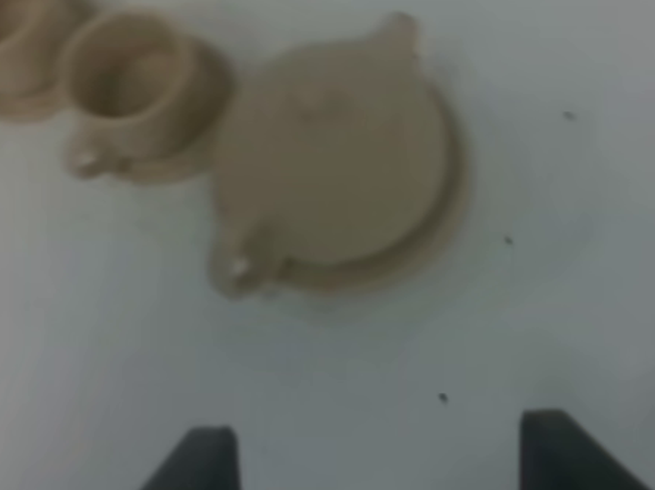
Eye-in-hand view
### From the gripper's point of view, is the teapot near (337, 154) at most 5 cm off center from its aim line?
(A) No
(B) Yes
B

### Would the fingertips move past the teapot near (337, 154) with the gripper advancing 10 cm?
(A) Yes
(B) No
B

